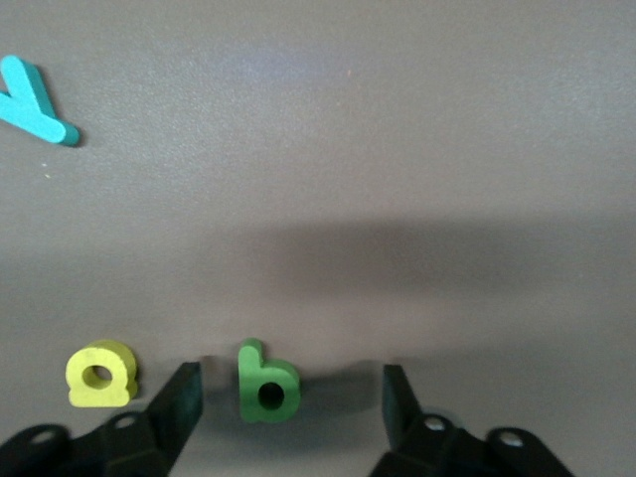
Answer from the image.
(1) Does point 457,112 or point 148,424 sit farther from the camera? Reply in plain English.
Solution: Point 457,112, I'd say.
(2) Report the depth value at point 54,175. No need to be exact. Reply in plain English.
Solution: 147 mm from the camera.
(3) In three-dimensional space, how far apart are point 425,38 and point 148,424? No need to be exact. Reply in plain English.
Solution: I'd say 158 mm.
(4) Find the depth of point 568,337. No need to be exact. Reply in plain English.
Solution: The depth is 155 mm.
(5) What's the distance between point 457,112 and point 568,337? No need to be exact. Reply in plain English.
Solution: My estimate is 101 mm.
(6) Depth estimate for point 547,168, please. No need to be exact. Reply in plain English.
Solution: It's roughly 146 mm from the lens.
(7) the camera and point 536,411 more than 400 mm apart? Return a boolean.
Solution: False
